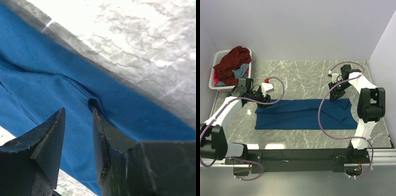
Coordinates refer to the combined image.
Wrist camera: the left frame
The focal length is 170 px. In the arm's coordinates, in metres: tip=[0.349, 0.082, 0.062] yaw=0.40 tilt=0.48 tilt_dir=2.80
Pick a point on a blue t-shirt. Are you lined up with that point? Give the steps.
Blue t-shirt: pixel (29, 84)
Going straight down, the gripper lands at: (89, 96)
Offset right in the picture ≈ -0.071 m
Offset up in the picture ≈ 0.001 m
Picture right, in the arm's axes = (cos(yaw), sin(yaw)) = (cos(0.40), sin(0.40)) = (0.921, 0.389)
Picture up, in the arm's axes = (-sin(yaw), cos(yaw)) = (-0.389, 0.921)
Move = offset right × picture right + offset up × picture up = -0.071 × (0.921, 0.389) + 0.001 × (-0.389, 0.921) = (-0.066, -0.027) m
New position = tip + move = (0.349, 0.082) + (-0.066, -0.027) = (0.283, 0.055) m
Distance to move = √((-0.066)² + (-0.027)²) = 0.071 m
Lined up (within 0.02 m)? 0.071 ≥ 0.02, so no
